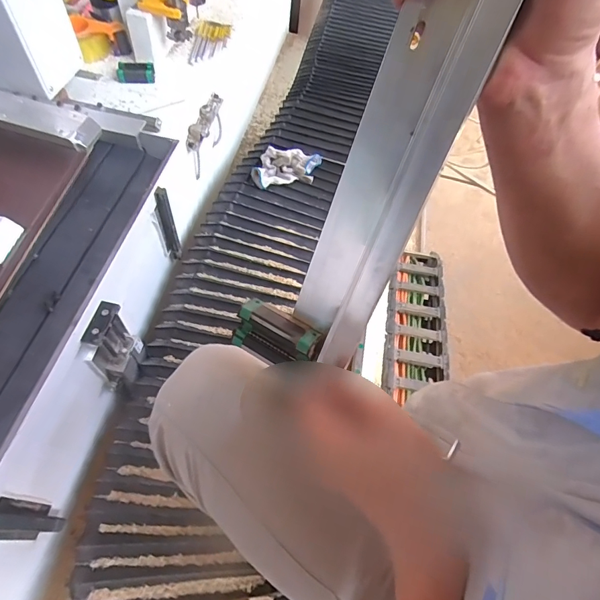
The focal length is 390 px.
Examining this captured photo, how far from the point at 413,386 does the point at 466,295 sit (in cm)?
102.8

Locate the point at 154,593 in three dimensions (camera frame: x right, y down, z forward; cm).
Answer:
(-20.8, 41.9, 55.2)

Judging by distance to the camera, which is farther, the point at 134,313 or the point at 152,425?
the point at 134,313

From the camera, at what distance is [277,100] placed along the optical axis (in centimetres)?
148.2

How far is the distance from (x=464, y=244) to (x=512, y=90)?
174.9 centimetres

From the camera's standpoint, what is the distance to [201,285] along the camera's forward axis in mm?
843

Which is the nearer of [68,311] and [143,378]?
[68,311]

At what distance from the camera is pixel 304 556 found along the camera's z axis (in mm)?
351

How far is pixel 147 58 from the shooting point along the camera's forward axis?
0.952m

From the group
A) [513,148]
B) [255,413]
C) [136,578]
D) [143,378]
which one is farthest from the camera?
[143,378]

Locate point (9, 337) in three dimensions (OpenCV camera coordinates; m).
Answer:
(-0.413, 0.054, 0.550)

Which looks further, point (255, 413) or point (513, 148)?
point (255, 413)

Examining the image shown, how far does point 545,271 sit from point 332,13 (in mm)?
1623

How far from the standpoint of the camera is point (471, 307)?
5.927 ft

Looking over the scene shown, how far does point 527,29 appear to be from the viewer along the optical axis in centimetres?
21.2

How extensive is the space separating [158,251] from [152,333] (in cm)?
18.8

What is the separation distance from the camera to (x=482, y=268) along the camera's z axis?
182.8cm

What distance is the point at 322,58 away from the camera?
1333mm

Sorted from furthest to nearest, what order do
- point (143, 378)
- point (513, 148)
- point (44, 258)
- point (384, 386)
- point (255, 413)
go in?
point (384, 386), point (143, 378), point (44, 258), point (255, 413), point (513, 148)

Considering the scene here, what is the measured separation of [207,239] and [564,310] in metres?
0.726

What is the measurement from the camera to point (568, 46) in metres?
0.213

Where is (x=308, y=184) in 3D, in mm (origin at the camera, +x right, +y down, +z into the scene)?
(22, -301, 1011)

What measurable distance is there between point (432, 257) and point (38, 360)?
110.1 cm
